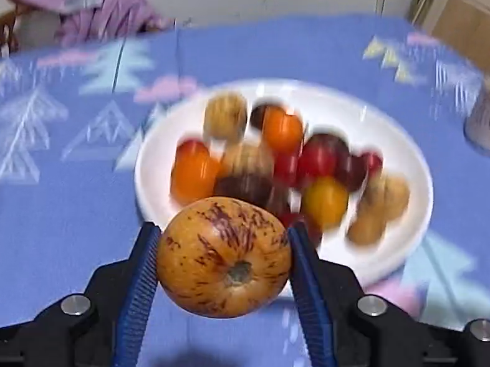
[INFO] distance from the crowded white plate @ [406, 157] to the speckled fruit @ [224, 257]: 29 cm
[INFO] gripper opening for the speckled fruit: 4 cm
[INFO] estimated depth of the blue tablecloth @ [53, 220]: 31 cm
